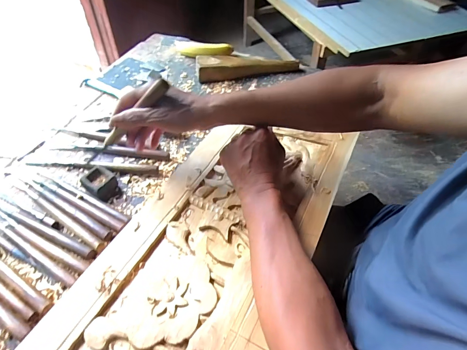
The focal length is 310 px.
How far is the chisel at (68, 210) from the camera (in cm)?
52.6
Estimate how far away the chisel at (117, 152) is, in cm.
61.5
